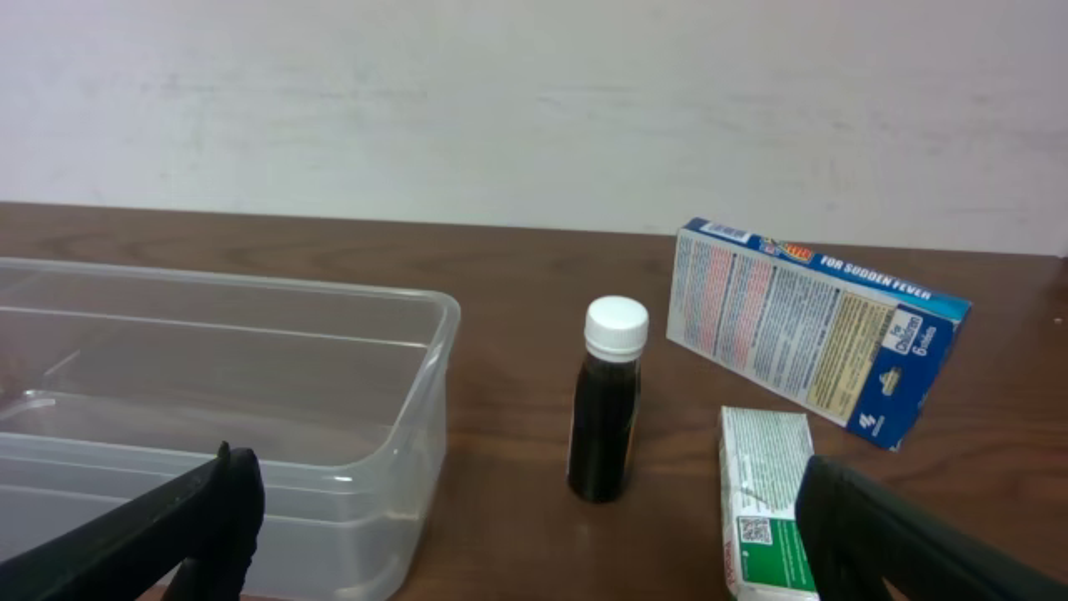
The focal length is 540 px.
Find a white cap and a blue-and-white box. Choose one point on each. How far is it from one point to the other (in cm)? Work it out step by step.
White cap: at (618, 316), depth: about 25.1 cm
Blue-and-white box: at (836, 333), depth: about 32.8 cm
Gap in the image plane: about 14.7 cm
Depth gap = 32.8 - 25.1 = 7.7 cm
Straight-line distance = sqrt(gap in the image plane^2 + depth gap^2) = sqrt(14.7^2 + 7.7^2) = 16.6 cm
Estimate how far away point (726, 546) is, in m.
0.255
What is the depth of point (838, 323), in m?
0.325
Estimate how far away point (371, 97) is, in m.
0.557
